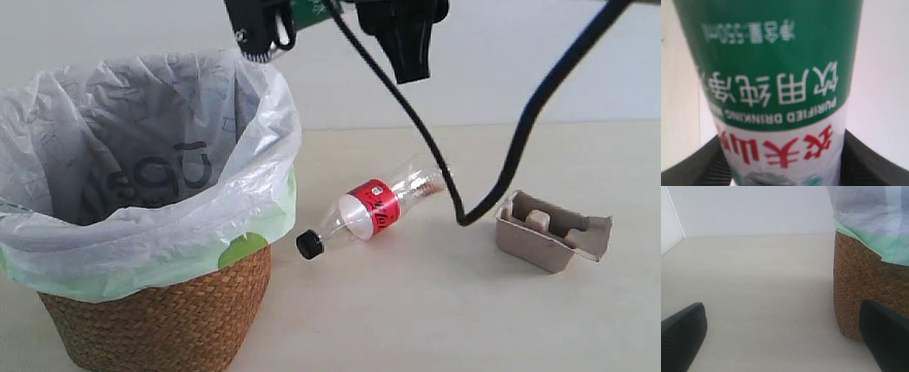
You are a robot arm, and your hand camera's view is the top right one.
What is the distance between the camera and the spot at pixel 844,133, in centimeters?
10.0
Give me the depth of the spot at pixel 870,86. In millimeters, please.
409
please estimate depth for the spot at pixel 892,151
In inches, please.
17.4
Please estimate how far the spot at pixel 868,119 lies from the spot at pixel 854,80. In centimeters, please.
9.7
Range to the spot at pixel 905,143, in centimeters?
41.9
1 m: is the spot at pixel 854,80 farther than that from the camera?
No
